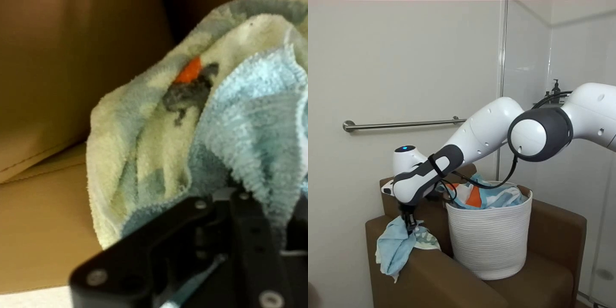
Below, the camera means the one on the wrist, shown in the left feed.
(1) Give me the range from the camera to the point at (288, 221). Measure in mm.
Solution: Depth: 111 millimetres.
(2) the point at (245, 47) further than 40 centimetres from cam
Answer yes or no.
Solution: No
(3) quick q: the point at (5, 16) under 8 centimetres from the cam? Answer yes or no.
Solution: No
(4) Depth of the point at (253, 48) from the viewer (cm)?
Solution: 16.0 centimetres, roughly.
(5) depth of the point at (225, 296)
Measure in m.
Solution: Looks like 0.079 metres.
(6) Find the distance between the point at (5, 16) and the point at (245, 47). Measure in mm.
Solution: I'd say 129 millimetres.
